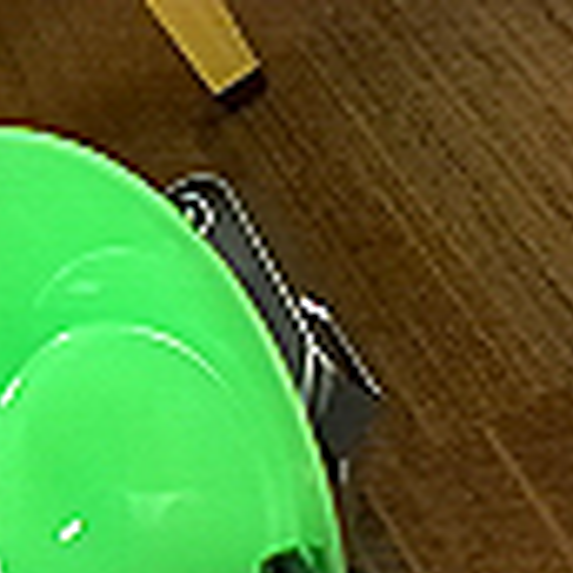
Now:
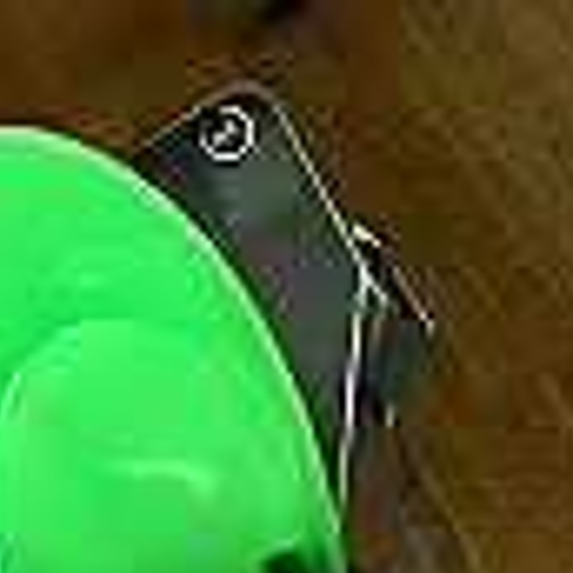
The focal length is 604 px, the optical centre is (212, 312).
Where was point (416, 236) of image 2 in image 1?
[368, 301]
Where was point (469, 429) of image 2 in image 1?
[423, 481]
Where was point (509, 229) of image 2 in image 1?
[449, 294]
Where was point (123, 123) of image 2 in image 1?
hidden
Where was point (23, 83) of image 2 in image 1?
hidden
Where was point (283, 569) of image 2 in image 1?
on the gripper
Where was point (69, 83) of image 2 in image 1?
hidden
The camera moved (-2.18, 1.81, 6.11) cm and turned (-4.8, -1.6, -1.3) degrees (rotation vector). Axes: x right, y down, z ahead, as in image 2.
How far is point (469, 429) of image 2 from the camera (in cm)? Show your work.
In image 1: (423, 481)
Lens distortion: small
With the camera's turn undone = (423, 481) rotated by (4.8, 1.6, 1.3) degrees = (434, 434)
Disparity in x = 434 − 469 = -35 px
Pixels from centre = 434 − 212 = 222 px
Depth = (focal length × move right − pixels from centre × move ahead) ÷ disparity = (604 × (-2.18) − 222 × 6.11) ÷ (-35) = (-1316.72 − 1356.42) ÷ (-35) = -2673.14 ÷ (-35) = 76.4 cm
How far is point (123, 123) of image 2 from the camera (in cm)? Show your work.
In image 1: hidden, so can't triangulate
Estimated depth ≈ 98.5 cm
